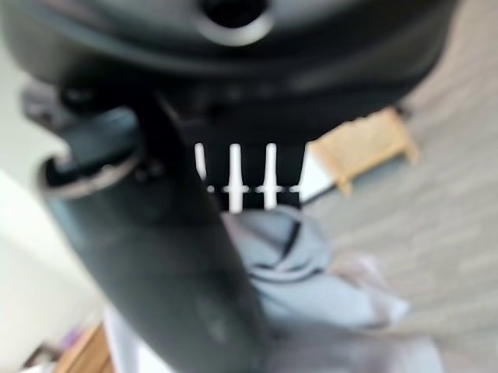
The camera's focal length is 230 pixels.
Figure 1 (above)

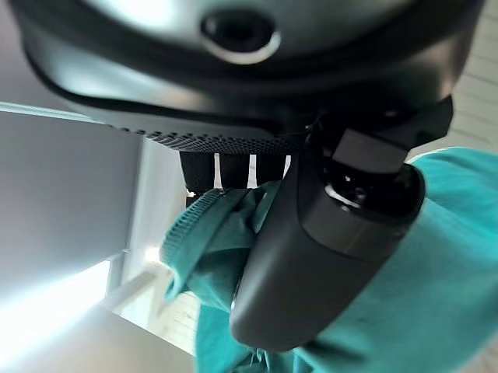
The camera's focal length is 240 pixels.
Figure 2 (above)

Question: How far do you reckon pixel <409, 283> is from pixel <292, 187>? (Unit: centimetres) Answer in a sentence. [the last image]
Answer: The real-world distance between pixel <409, 283> and pixel <292, 187> is approximately 9 cm.

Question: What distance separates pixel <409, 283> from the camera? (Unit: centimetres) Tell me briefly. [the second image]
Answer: The scene depth at pixel <409, 283> is 11 cm.

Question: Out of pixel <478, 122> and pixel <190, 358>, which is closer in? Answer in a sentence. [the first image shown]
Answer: Of pixel <190, 358> and pixel <478, 122>, the one nearer the lens is pixel <190, 358>.

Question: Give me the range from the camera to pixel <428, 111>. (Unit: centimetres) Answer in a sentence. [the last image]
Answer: From the look of it, pixel <428, 111> is 6 cm from the camera.

